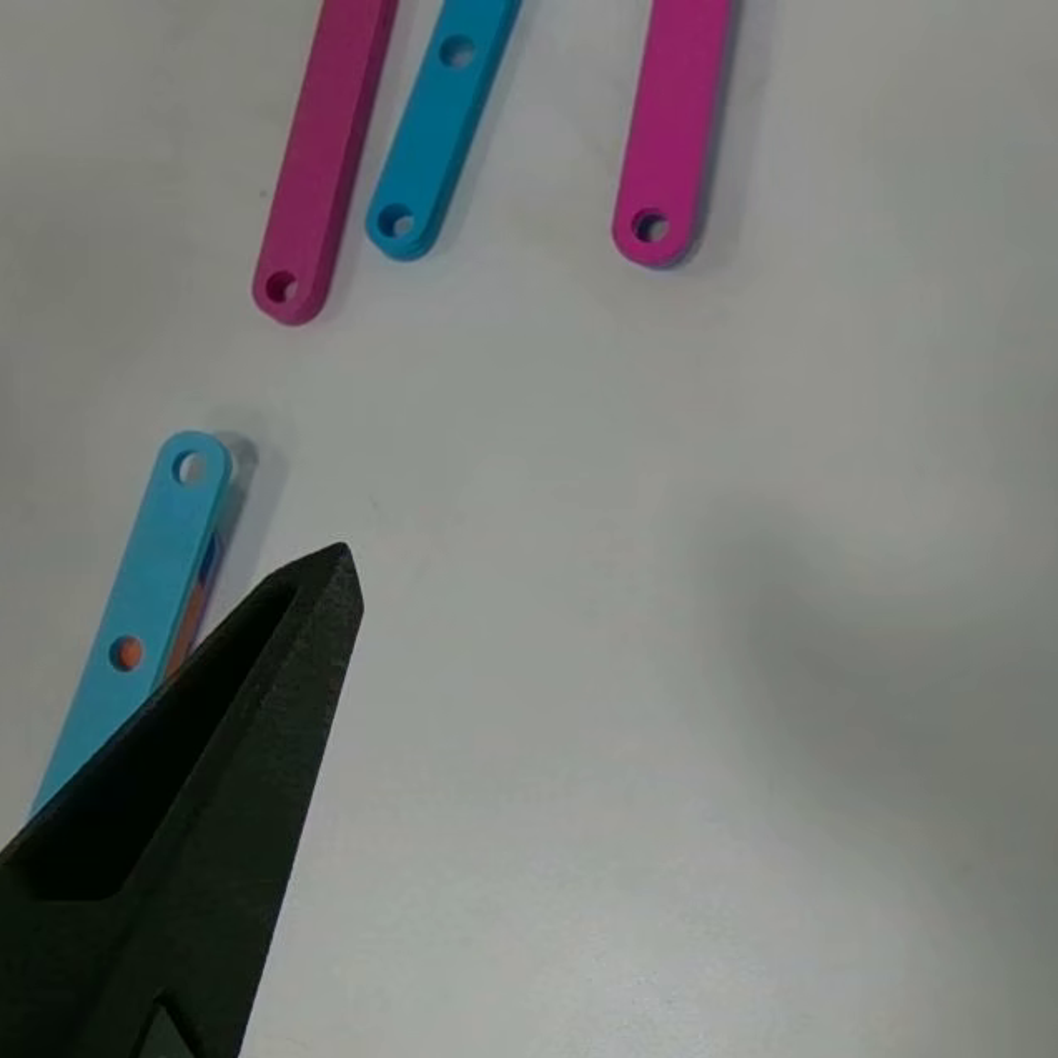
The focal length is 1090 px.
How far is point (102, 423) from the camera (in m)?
0.297
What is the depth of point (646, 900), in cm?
25.5
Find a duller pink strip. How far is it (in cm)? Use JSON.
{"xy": [659, 218], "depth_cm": 27.5}
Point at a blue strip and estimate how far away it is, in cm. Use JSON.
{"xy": [408, 230], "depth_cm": 28.9}
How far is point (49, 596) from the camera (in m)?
0.292
